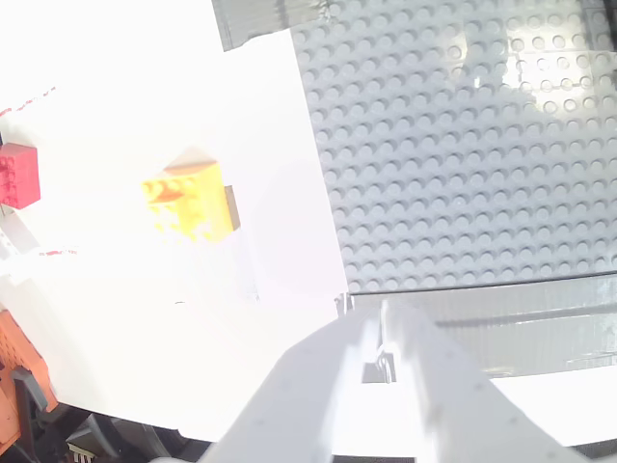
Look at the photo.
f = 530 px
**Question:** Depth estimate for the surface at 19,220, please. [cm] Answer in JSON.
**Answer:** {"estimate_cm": 27.9}

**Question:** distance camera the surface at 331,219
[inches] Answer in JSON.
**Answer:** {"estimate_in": 8.6}

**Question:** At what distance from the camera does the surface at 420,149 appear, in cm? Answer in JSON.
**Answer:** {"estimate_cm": 19.8}

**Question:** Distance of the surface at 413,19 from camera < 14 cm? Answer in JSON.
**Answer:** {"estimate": false}

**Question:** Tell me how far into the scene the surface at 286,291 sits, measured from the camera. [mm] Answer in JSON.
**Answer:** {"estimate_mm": 237}

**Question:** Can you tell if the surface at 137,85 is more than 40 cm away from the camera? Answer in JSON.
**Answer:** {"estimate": false}

